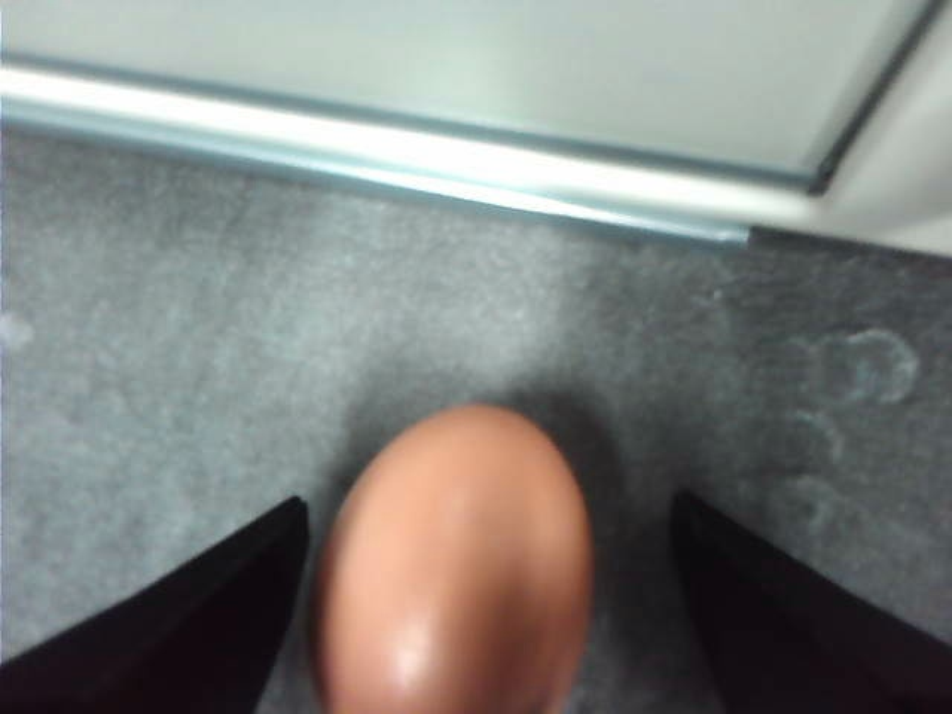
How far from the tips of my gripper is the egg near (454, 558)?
2.9 centimetres.
